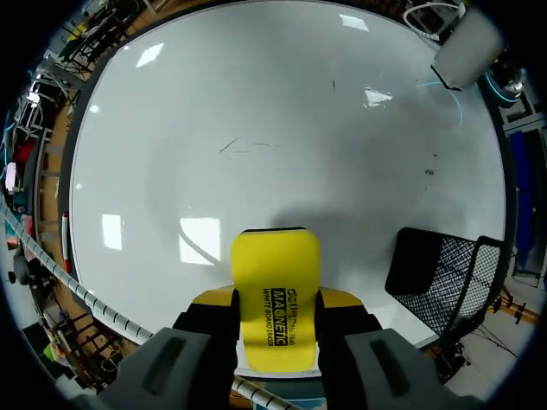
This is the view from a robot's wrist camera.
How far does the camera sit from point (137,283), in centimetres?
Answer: around 16.4 centimetres
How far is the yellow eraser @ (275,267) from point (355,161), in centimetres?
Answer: around 12.1 centimetres
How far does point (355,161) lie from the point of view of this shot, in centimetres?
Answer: around 15.3 centimetres
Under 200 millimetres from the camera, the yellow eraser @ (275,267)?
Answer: yes
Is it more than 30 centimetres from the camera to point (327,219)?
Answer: no
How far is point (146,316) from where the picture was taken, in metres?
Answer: around 0.163 metres
